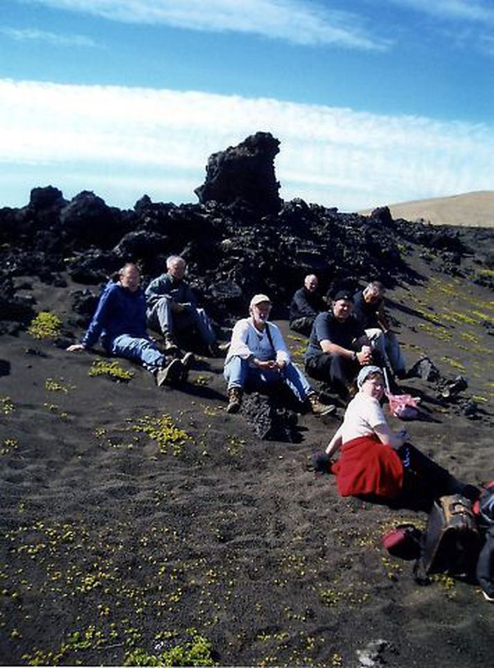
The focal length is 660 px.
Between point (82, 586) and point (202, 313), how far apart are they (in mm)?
8301

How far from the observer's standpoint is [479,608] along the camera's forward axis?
624cm

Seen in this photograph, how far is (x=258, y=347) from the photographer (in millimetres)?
11305

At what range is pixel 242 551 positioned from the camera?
6.89 m

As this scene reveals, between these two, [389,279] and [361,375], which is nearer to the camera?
[361,375]

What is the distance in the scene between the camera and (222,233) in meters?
22.5

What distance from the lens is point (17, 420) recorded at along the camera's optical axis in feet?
30.7

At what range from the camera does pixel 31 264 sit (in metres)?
18.0

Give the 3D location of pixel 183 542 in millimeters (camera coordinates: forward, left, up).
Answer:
(6949, 663, -2197)

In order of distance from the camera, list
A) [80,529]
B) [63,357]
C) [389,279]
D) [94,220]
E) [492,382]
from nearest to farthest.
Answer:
[80,529] < [63,357] < [492,382] < [94,220] < [389,279]

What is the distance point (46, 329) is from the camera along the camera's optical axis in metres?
13.6

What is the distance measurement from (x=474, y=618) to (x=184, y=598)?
2657mm

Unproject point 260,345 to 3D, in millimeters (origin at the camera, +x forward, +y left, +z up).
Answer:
(11312, -237, -196)

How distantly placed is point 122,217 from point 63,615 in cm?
1719

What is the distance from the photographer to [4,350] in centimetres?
1218

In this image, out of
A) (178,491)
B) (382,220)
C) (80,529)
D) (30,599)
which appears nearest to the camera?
(30,599)

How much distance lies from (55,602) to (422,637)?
3.18 metres

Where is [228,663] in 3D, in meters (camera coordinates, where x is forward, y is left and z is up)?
(5.26, 0.14, -2.62)

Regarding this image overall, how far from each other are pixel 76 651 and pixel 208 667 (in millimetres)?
1041

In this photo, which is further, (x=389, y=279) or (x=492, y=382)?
(x=389, y=279)

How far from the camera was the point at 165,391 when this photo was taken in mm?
11539

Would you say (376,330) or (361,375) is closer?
(361,375)

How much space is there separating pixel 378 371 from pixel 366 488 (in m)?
1.46
